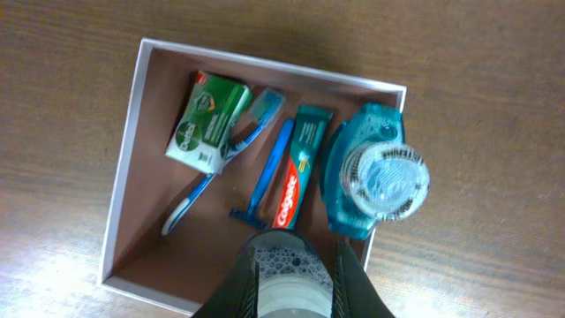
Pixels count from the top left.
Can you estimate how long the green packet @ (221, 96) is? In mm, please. ~86 millimeters
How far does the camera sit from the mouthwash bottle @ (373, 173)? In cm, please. ~11.4 centimeters
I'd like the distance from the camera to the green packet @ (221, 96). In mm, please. ~262 millimeters
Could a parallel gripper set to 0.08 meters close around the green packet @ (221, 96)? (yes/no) yes
